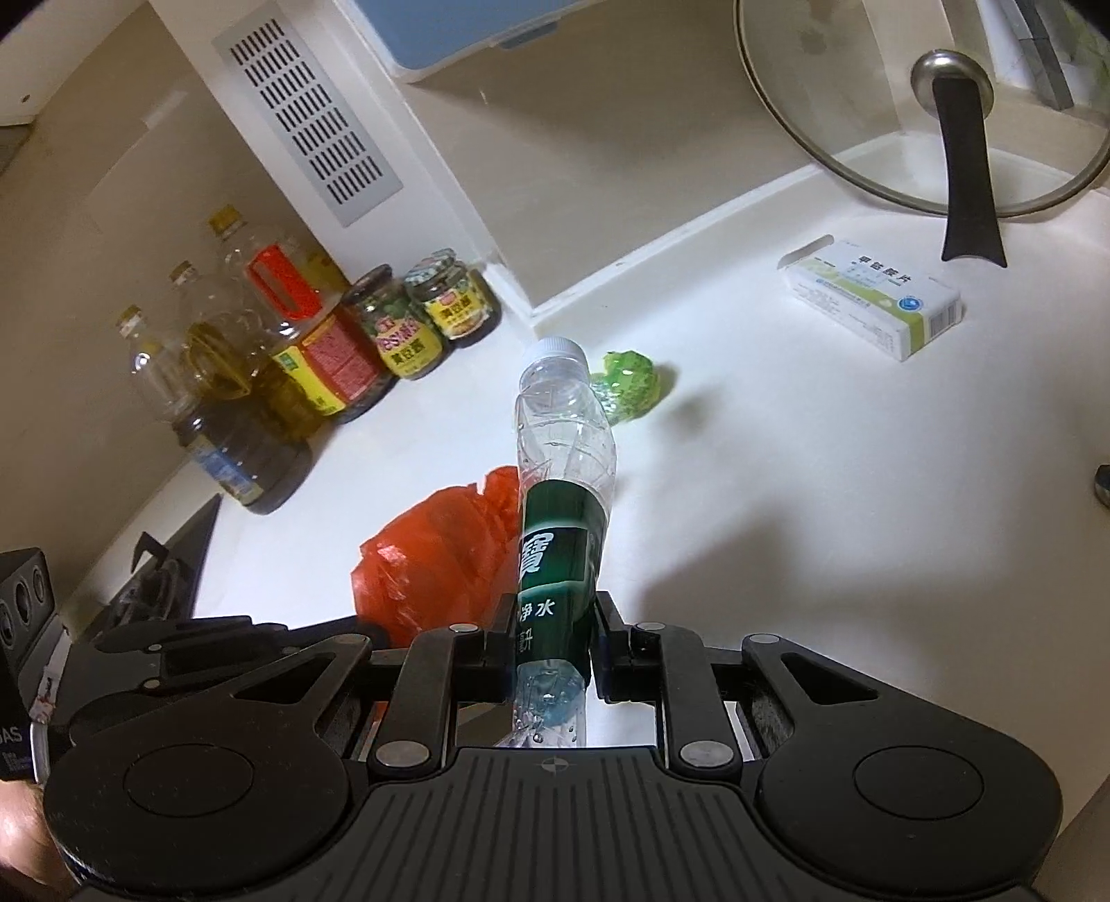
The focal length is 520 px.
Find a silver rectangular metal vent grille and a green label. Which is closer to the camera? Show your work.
Silver rectangular metal vent grille: pixel (286, 82), depth ≈ 37.6 cm
Green label: pixel (564, 518), depth ≈ 13.1 cm
Depths: 13.1 < 37.6
Answer: green label
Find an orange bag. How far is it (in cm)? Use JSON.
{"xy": [441, 565], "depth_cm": 24.0}
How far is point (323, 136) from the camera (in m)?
0.429
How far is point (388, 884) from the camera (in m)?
0.036
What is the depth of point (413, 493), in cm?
41.8
